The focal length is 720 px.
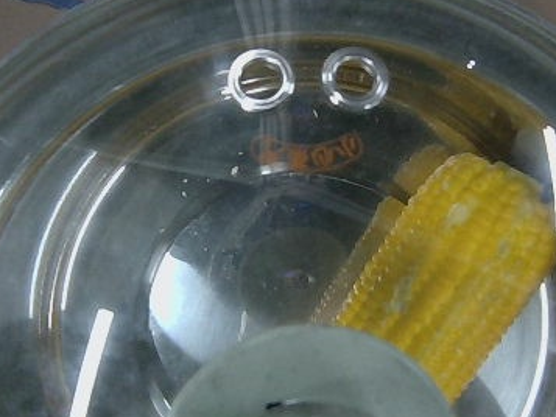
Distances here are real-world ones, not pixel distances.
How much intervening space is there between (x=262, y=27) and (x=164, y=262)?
0.117 meters

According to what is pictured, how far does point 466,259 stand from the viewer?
23.6 centimetres

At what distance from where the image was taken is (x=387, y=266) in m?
0.251

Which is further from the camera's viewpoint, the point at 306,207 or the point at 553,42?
the point at 306,207

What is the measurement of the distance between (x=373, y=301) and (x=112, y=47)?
12.0 centimetres

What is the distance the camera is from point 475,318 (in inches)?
9.36

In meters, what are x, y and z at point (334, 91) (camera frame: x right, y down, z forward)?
(0.018, -0.038, 0.233)

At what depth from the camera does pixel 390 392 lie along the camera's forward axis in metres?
0.157

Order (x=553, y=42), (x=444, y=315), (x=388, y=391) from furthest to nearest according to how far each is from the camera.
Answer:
(x=444, y=315)
(x=553, y=42)
(x=388, y=391)

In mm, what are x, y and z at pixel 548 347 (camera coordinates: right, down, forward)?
(95, 49, 252)

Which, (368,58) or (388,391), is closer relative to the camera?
(388,391)

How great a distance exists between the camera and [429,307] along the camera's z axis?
239 mm

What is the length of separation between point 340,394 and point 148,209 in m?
0.140

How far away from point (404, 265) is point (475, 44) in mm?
80

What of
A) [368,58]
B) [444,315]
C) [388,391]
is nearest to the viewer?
[388,391]

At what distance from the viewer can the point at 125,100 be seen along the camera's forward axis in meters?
0.218

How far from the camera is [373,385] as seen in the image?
15.6 cm

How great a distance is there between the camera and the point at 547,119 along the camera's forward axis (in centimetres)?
20.8

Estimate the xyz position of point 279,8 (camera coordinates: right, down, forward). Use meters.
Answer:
(0.000, -0.056, 0.202)

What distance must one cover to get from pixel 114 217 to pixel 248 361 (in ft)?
0.399

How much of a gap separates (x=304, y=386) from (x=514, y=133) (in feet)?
0.374

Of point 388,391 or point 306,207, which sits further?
point 306,207

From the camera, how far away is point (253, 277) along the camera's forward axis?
0.298 metres
